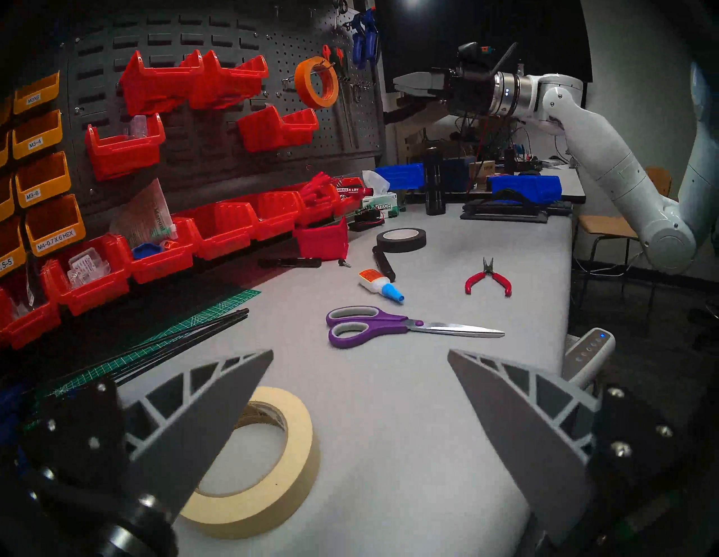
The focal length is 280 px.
the scissors at (388, 326) or the spot at pixel (614, 271) in front ... The scissors at (388, 326).
3D dist the scissors at (388, 326) to the glue bottle at (379, 286) ... 3.9 inches.
the grey tabletop at (408, 428) depth value ... 8.0 inches.
